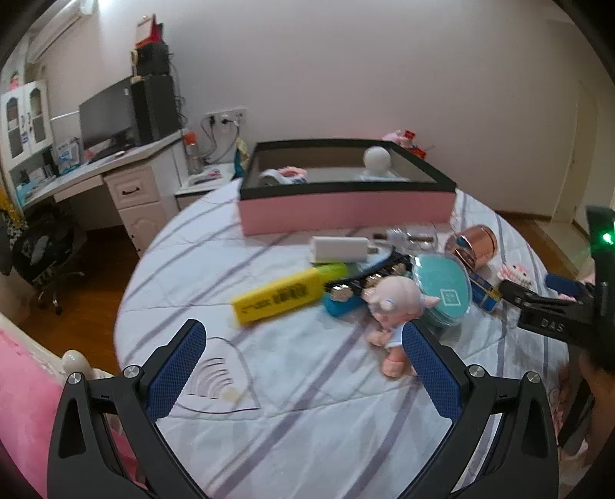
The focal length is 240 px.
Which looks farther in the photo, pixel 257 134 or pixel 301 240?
pixel 257 134

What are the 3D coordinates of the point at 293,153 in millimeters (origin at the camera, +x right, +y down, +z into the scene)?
(-16, -191, 429)

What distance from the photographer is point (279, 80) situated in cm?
107.8

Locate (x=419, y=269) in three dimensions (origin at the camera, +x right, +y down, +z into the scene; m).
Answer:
(0.097, 0.014, 0.177)

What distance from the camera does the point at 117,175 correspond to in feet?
2.68

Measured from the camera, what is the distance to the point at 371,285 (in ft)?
0.57

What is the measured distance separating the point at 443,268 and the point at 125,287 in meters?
1.58

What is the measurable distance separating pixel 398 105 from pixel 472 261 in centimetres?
142.3

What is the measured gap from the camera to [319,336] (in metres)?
0.17

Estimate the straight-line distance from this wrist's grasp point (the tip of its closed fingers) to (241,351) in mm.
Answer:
61

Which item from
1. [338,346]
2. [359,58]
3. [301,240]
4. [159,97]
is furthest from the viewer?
[359,58]

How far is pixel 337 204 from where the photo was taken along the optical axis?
0.852ft

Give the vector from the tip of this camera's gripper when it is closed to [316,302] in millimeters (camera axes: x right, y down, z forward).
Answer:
(13, 6, 60)

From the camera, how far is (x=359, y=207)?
0.26 m

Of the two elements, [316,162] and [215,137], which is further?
[215,137]

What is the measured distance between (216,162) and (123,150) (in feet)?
1.98

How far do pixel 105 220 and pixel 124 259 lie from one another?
0.62 m

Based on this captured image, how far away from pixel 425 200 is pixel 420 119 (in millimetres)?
1401

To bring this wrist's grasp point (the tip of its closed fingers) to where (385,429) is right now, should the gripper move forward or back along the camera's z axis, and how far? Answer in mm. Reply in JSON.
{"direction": "back", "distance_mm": 25}

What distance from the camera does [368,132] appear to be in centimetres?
129.3

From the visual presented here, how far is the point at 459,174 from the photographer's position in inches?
57.68

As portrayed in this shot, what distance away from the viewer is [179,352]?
0.263 ft

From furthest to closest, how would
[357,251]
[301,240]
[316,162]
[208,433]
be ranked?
[316,162], [301,240], [357,251], [208,433]

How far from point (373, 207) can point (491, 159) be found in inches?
77.58

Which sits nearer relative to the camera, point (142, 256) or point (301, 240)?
point (301, 240)

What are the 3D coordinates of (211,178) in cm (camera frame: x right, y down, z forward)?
(-47.9, -39.3, 115.6)

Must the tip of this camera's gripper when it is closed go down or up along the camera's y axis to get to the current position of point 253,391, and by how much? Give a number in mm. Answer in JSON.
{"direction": "down", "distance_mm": 54}
